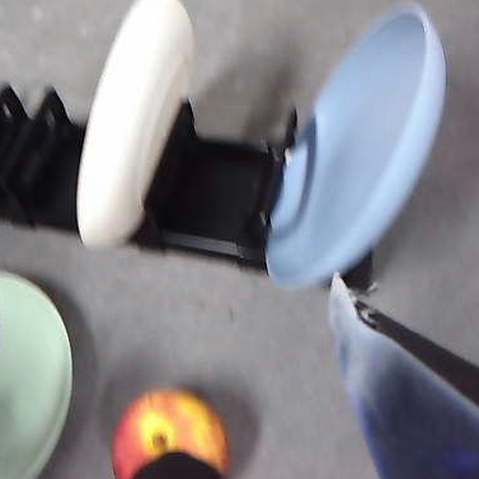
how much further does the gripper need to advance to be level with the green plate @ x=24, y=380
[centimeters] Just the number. 26.0
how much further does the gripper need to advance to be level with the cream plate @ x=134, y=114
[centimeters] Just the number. 22.2
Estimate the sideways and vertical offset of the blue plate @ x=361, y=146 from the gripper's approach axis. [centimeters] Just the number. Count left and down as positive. -13.7, +4.2
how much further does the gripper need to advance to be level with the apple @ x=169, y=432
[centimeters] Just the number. 16.5
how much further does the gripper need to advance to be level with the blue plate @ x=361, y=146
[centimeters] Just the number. 27.2
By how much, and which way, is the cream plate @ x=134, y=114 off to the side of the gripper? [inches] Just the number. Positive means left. +0.8
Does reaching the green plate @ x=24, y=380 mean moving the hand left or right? left
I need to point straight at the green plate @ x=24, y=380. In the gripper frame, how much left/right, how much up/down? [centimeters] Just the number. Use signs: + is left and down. +11.4, +23.3
